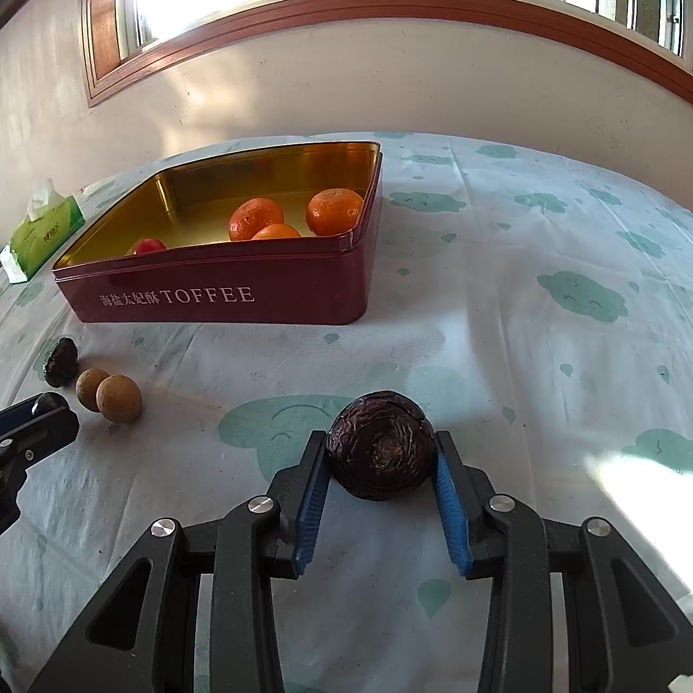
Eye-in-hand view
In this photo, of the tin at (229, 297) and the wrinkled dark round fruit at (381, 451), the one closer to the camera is the wrinkled dark round fruit.
